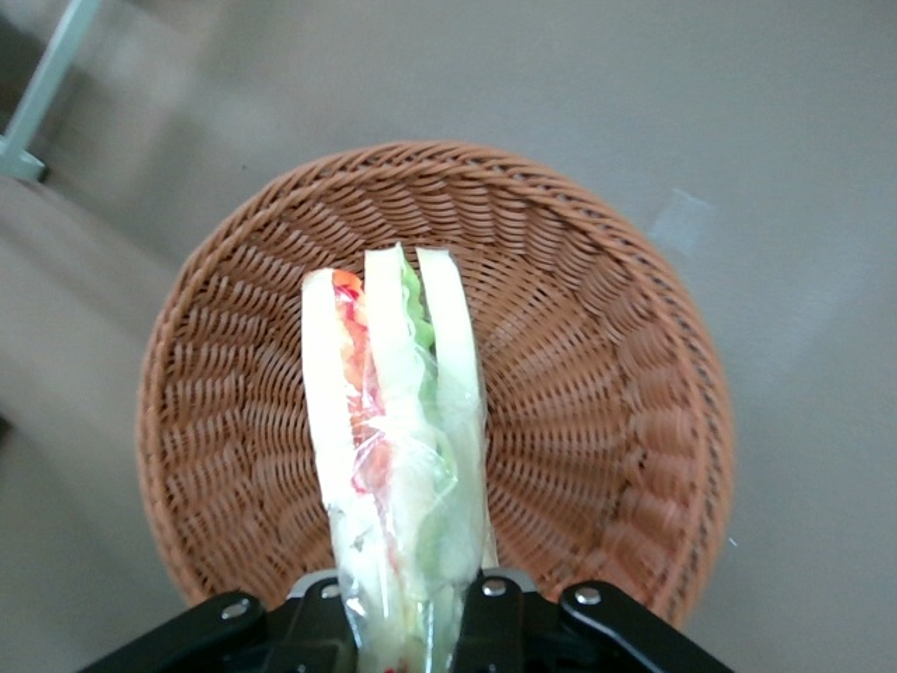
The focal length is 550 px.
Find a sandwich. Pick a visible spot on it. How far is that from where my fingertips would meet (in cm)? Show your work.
Where the fingertips would meet: at (412, 519), depth ≈ 16.3 cm
Sandwich: at (398, 449), depth ≈ 13.5 cm
Forward = object depth - fingertip depth = 13.5 - 16.3 = -2.8 cm
Right of the fingertips ≈ -0.1 cm
Down from the fingertips ≈ -2.7 cm
Distance = sqrt(forward^2 + right^2 + down^2) = sqrt((-2.8)^2 + (-0.1)^2 + (-2.7)^2) = 3.9 cm
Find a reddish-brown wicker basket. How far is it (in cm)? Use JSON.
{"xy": [589, 352], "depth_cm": 29.0}
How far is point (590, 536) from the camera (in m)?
0.293
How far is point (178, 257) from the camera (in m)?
0.336
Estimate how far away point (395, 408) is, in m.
0.139
